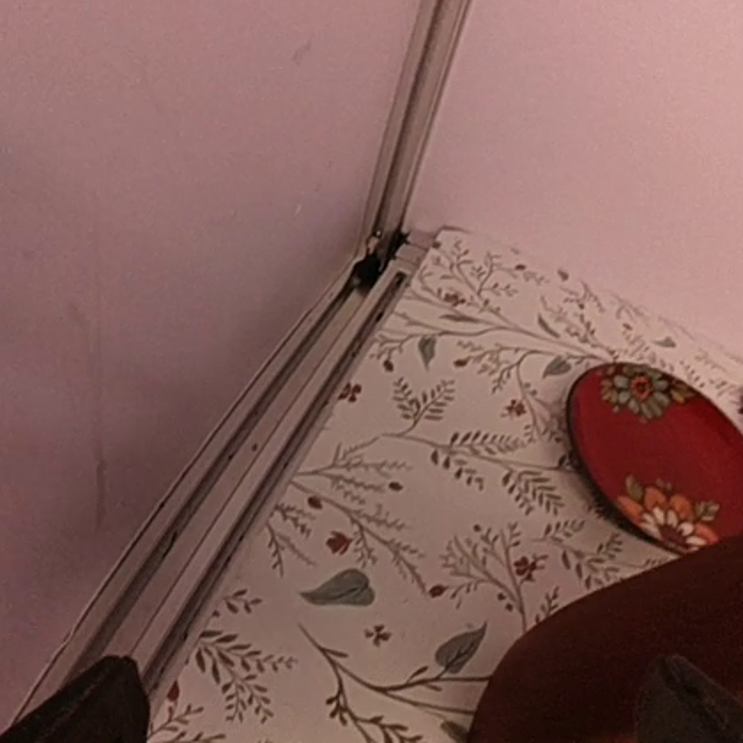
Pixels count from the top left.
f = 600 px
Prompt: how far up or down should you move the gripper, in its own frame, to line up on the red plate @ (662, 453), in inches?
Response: down by 4.2

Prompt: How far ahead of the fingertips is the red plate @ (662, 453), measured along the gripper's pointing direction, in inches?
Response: 10.1

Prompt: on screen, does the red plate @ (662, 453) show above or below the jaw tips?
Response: above

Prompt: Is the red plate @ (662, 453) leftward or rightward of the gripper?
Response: right

